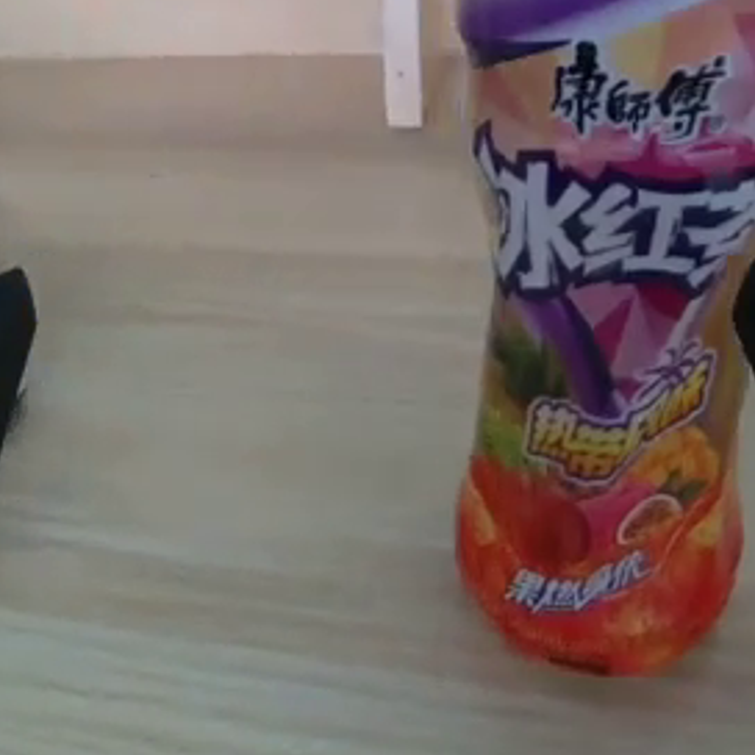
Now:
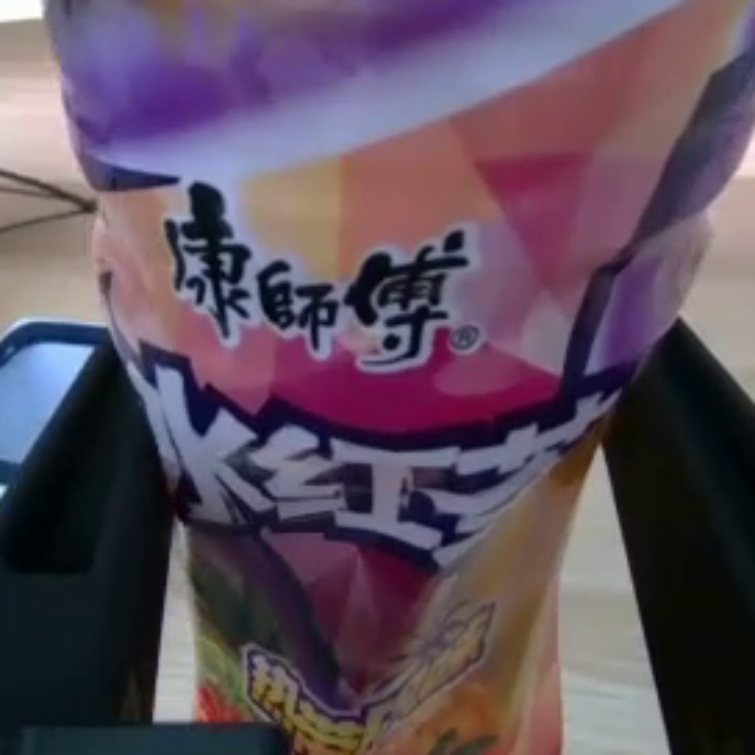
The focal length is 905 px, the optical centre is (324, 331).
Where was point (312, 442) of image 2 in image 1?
on the gripper
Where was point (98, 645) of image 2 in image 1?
on the gripper
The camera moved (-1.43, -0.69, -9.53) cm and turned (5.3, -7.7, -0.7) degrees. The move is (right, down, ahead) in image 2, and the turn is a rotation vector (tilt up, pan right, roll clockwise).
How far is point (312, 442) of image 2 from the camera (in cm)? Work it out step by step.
In image 1: it moves with the camera, so can't triangulate
Depth by eye ≈ 7.9 cm
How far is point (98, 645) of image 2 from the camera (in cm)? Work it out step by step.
In image 1: it moves with the camera, so can't triangulate
Depth by eye ≈ 7.5 cm
